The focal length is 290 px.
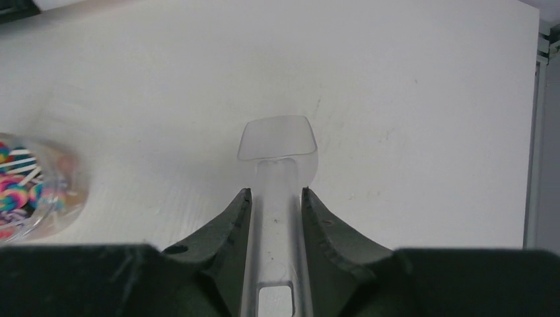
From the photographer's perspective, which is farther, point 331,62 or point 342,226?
point 331,62

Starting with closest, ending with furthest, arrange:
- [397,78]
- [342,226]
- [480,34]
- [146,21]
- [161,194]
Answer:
[342,226]
[161,194]
[146,21]
[397,78]
[480,34]

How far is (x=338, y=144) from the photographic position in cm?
31.5

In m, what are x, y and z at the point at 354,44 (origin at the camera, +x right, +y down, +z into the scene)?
(0.086, -0.134, 0.339)

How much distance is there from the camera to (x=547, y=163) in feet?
1.26

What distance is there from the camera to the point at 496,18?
0.39 m

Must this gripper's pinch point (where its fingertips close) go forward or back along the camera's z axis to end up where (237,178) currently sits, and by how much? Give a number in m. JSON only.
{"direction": "forward", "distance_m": 0.139}

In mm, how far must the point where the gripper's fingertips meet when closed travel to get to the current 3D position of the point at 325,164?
167

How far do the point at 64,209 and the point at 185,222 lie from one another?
0.330 ft

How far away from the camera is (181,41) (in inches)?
11.84

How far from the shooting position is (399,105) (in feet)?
1.11

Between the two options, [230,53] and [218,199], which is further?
[230,53]

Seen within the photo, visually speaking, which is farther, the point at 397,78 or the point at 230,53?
the point at 397,78

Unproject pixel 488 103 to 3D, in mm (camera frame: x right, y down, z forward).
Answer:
(264, -67, 361)

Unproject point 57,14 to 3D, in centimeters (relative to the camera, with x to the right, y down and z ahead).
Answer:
(-22.7, -14.2, 28.2)

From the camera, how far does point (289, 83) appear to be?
31.6cm

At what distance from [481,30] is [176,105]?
40.5cm

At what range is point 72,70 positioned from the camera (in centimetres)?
27.6

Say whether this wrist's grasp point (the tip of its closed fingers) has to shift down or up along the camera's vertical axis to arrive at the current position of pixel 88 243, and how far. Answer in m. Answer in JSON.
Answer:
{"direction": "down", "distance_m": 0.062}

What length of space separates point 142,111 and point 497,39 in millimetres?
458

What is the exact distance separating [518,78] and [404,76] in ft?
0.56

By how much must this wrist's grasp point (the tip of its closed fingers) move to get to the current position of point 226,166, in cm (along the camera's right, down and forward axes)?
(-5.6, -0.7, 13.9)

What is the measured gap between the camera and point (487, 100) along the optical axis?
0.36 m

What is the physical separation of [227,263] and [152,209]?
23.1 centimetres

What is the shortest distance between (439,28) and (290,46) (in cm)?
20.3

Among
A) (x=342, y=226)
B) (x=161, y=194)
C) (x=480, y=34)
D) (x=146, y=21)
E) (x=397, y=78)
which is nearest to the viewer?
(x=342, y=226)

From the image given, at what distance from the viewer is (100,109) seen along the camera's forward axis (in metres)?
0.28
